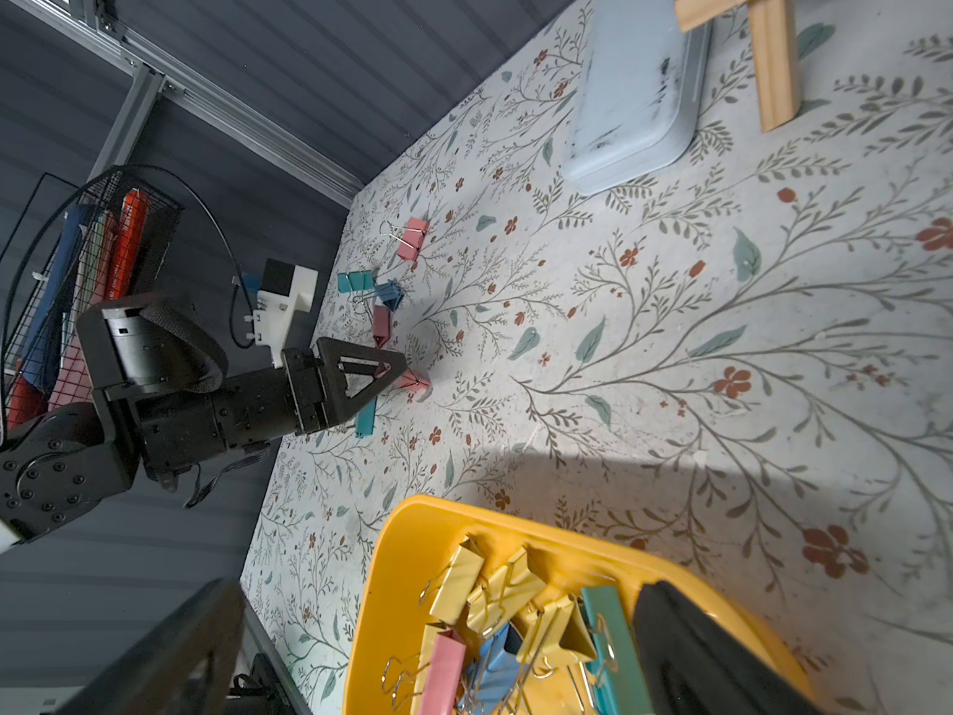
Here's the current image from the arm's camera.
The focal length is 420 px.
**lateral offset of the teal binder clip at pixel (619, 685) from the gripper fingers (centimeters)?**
Right: 8.2 centimeters

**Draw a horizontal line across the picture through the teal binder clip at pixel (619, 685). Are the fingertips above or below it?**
Above

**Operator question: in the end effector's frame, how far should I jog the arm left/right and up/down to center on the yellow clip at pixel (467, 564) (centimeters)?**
Right: 1.6 centimeters, down: 15.8 centimeters

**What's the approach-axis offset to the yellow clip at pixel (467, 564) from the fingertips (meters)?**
0.139 meters

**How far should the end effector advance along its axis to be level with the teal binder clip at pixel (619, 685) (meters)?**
0.049 meters

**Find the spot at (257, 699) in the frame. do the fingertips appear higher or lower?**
Higher

